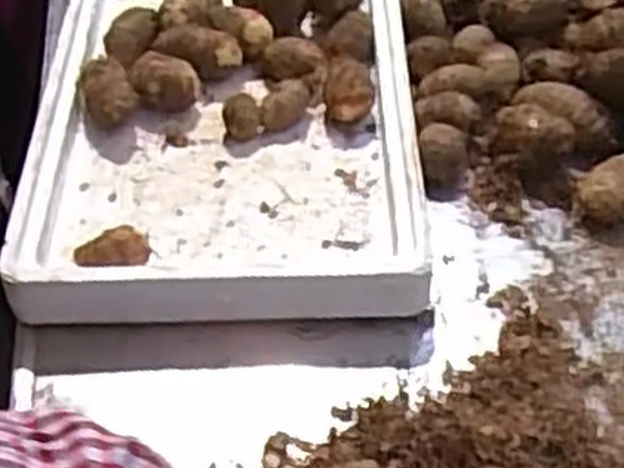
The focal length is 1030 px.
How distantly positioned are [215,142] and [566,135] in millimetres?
284

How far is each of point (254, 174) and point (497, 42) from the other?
26.9cm

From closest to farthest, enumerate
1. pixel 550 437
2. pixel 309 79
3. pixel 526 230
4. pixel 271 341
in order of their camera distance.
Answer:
pixel 550 437
pixel 271 341
pixel 526 230
pixel 309 79

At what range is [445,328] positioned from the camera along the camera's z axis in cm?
73.1

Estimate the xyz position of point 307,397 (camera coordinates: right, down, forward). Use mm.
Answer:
(-3, 114, 714)

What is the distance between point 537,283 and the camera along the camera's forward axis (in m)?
0.765

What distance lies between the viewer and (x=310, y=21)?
964mm

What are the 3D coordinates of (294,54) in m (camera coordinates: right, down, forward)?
(-0.016, -0.157, 0.905)

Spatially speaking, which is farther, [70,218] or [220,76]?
[220,76]

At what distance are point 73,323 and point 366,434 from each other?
23.1 centimetres

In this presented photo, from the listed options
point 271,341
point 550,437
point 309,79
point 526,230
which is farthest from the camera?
point 309,79

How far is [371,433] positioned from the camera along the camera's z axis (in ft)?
2.141

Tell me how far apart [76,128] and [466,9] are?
0.381 m

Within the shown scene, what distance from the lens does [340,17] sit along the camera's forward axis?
3.075 ft

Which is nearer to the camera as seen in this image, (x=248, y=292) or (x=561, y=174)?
(x=248, y=292)

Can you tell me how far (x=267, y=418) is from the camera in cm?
71.9

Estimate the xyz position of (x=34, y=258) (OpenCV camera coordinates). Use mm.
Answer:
(-197, 17, 726)

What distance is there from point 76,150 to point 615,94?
17.62 inches

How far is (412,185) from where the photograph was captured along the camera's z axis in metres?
0.784

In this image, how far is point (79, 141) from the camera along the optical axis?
0.871m

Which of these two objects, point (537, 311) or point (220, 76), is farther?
point (220, 76)

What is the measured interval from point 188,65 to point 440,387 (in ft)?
1.189

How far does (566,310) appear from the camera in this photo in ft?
2.439
